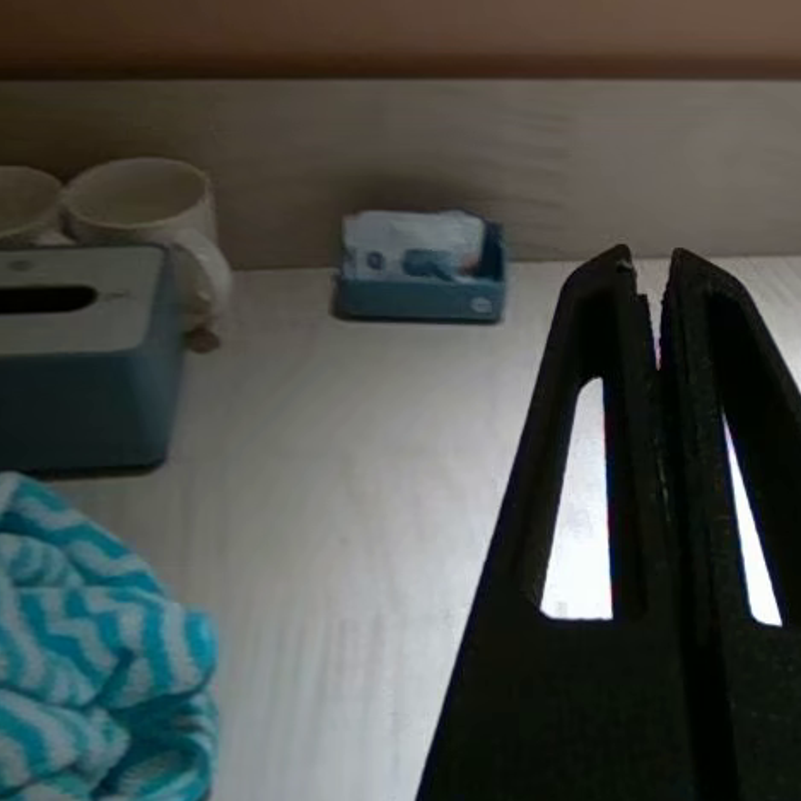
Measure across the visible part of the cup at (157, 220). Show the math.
Physical span ~ 11.6 cm
Edge pixels: (90, 168), (231, 277)
Span in the image = sqrt((231 - 90)**2 + (277 - 168)**2) = 178 px
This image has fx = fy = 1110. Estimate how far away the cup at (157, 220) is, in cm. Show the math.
Distance = focal length * physical span / span in the image = 1110 * 11.6 / 178 = 72.3 cm
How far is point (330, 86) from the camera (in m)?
0.724
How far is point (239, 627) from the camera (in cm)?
55.1
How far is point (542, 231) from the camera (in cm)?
82.1
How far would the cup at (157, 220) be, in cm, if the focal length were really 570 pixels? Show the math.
Distance = focal length * physical span / span in the image = 570 * 11.6 / 178 = 37.1 cm
